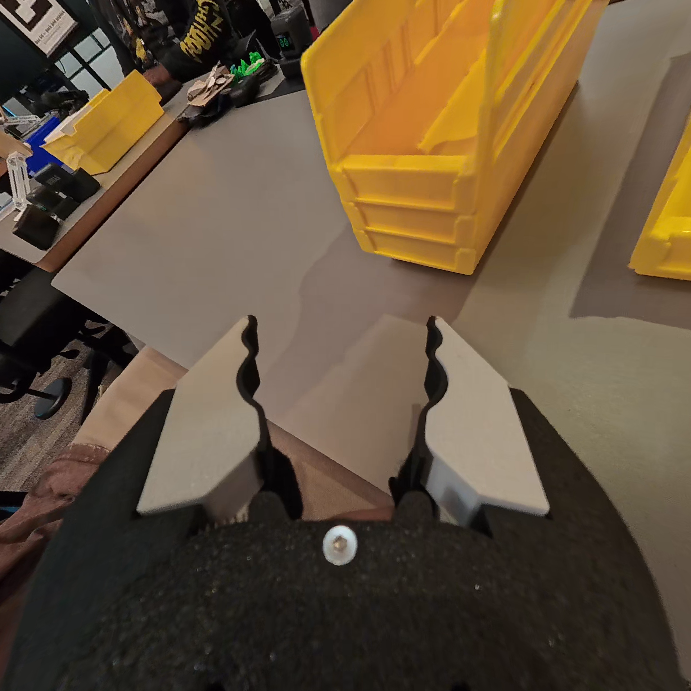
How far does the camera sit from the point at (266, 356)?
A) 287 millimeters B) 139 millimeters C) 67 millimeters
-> A
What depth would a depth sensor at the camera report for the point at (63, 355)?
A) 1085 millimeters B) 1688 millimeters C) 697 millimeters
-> A
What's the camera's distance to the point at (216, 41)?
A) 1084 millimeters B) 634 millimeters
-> A
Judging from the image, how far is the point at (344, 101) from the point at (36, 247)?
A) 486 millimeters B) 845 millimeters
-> B
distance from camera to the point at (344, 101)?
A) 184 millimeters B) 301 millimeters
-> A
